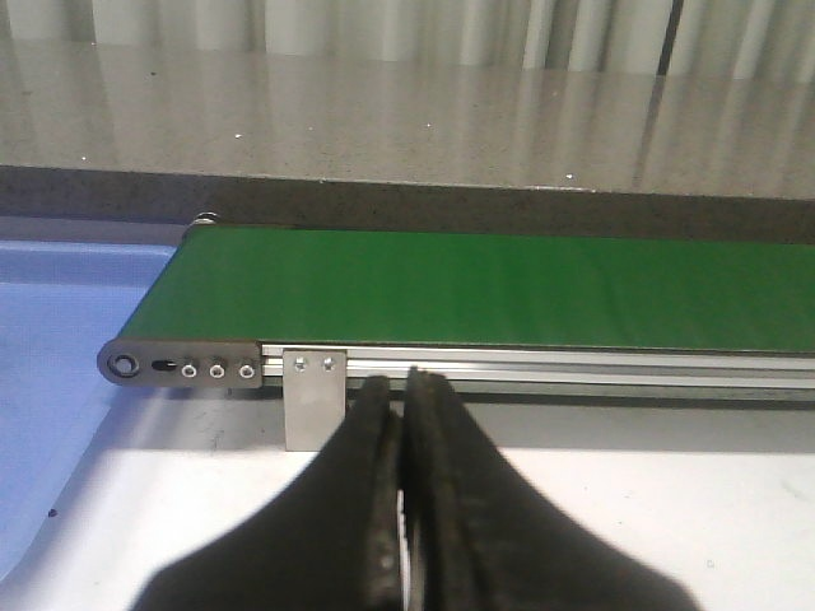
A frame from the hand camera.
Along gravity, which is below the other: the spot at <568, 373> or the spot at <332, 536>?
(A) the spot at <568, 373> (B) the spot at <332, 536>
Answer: (A)
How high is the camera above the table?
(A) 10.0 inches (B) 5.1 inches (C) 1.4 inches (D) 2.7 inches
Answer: (A)
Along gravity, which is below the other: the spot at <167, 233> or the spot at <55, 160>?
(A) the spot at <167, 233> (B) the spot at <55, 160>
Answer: (A)
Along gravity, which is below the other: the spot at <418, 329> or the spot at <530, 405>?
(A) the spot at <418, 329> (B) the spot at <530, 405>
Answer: (B)
